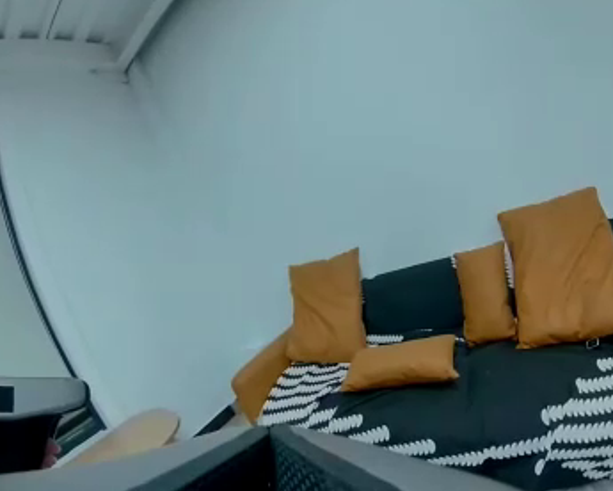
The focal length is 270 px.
[request] What's the depth of the point at (318, 383) in this frame? Roughly is fine.
[reply] Approx. 3 ft
[request] Depth estimate for the point at (95, 184), please. Roughly is fine.
[reply] Approx. 4 ft
[request] Is the point at (84, 95) nearer to the point the photo was taken from than the point at (453, 209)? (Y/N)
[reply] N
[request] The point at (199, 353) — depth? Roughly is fine.
[reply] Approx. 5 ft
[request] quick check: the point at (432, 379) or the point at (260, 50) closer to cam?
[reply] The point at (432, 379)
[request] How far is the point at (84, 95) to the point at (199, 353)? Roughly is fine.
[reply] Approx. 6 ft
[request] The point at (260, 50) is how far from the point at (318, 383)? Roughly is fine.
[reply] Approx. 5 ft
